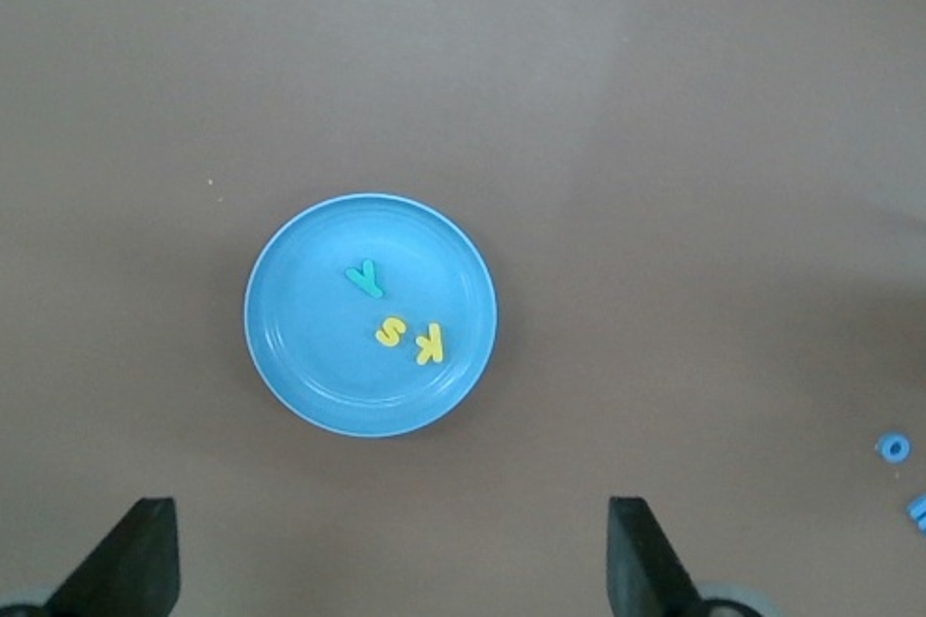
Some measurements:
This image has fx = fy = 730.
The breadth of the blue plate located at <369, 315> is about 7.8 in.
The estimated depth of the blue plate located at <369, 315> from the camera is 23.4 in.
